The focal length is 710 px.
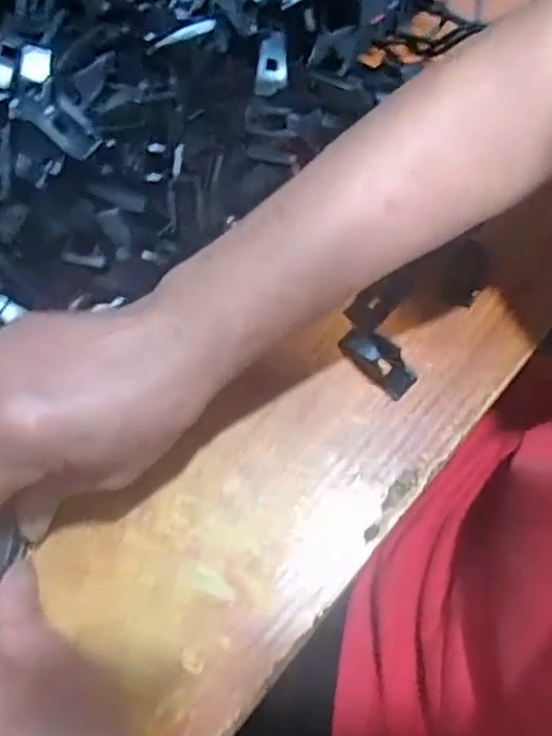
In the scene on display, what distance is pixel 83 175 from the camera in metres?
0.368

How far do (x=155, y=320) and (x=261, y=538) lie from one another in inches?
4.62

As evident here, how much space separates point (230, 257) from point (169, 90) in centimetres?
13.3

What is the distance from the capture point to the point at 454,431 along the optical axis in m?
0.368

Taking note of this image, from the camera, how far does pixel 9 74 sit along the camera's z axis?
1.180 feet

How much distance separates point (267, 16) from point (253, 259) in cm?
20.0

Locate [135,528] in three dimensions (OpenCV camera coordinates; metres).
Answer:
(-0.064, 0.073, 0.339)

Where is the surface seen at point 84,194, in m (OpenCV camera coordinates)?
(-0.099, -0.091, 0.368)

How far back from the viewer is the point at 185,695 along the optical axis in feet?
1.048

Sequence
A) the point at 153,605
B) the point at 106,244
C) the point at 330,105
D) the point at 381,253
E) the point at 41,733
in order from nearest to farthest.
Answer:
the point at 41,733 < the point at 381,253 < the point at 153,605 < the point at 106,244 < the point at 330,105

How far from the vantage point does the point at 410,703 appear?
0.384 m

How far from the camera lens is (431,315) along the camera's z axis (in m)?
0.398

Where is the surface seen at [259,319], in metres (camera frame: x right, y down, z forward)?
(-0.006, -0.020, 0.291)

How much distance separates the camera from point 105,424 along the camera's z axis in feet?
0.919

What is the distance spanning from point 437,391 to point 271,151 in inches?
6.60

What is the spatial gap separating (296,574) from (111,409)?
0.397 feet

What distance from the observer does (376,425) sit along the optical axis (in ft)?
1.199

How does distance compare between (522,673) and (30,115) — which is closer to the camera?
(522,673)

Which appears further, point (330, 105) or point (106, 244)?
point (330, 105)

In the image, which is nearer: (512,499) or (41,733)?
(41,733)

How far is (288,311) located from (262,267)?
2.1 cm

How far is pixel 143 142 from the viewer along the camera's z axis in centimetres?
38.0

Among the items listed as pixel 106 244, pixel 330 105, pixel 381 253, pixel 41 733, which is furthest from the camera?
pixel 330 105
